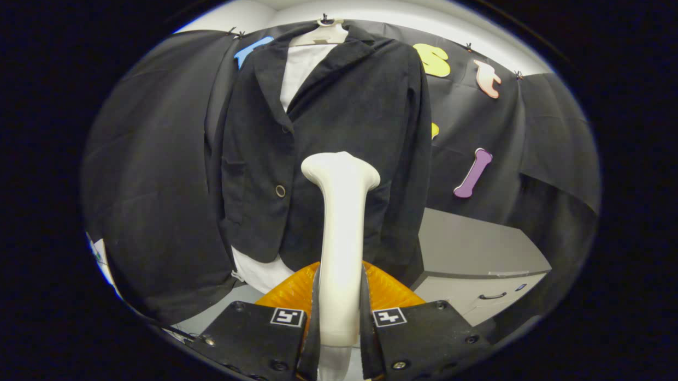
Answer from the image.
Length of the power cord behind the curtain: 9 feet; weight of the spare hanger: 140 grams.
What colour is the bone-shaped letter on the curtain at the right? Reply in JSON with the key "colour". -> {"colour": "purple"}
Is it more than 200 mm from the camera to the black buttoned jacket @ (338, 131)? (Y/N) -> Y
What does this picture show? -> It shows a gripper holding a white object with a flared top in front of a dark jacket hanging against black curtains.
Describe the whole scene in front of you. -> A dark jacket over a white garment hangs on a hanger in front of black curtains, with colourful letter-like shapes fixed to the fabric. In the foreground, your gripper holds a white object with a flared top, and there are orange pieces behind it. A grey and white cabinet stands to the right.
Distance between the white shirt @ (300, 71) and the black buttoned jacket @ (338, 131) please
I need it in millimeters. -> 174 mm
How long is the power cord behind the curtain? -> The power cord behind the curtain is 9 feet long.
